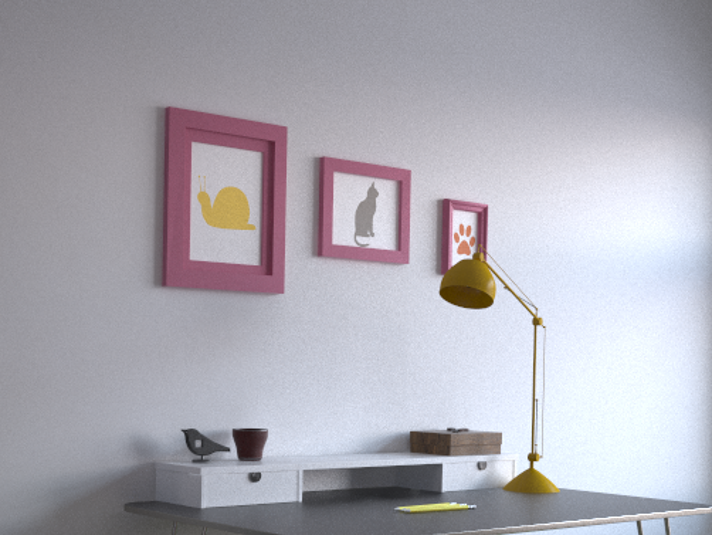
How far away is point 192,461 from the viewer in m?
3.04

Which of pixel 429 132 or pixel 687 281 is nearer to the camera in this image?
pixel 429 132

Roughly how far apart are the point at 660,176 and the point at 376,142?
135cm

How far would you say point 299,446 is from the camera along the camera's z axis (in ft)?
11.0

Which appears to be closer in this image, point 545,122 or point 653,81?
point 545,122

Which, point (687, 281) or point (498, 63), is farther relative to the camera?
point (687, 281)

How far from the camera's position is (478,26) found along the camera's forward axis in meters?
3.90

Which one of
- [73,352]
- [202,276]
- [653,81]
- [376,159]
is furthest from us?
[653,81]

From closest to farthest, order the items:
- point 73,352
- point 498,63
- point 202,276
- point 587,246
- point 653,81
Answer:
point 73,352 < point 202,276 < point 498,63 < point 587,246 < point 653,81

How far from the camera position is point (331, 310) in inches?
136

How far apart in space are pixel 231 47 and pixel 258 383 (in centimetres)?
87

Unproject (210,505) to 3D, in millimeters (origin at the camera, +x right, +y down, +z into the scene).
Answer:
(-342, 560, 2909)

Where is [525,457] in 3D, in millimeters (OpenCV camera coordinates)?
(536, 601, 3970)

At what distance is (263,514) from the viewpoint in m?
2.80

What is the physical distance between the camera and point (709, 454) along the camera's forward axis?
466 centimetres

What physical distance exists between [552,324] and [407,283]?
2.16ft

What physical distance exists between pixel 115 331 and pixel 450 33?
1.45 metres

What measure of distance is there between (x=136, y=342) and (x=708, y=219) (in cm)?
248

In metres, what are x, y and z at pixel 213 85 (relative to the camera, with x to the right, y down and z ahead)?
(-0.36, -0.46, 3.23)

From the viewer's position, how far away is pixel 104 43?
3019 millimetres

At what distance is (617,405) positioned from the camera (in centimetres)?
430

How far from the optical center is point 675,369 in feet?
14.9

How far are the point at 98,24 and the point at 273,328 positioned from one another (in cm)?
89
